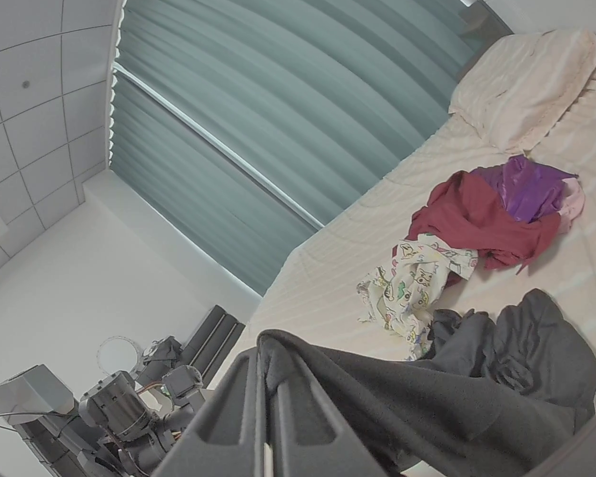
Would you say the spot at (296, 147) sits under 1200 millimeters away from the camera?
No.
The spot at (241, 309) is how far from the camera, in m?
3.027 meters.
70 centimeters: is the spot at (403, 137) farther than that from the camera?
Yes.
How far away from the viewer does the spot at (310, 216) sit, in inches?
82.6 inches.
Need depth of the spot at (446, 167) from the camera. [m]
0.797 meters.
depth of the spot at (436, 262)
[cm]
47.0 centimeters.
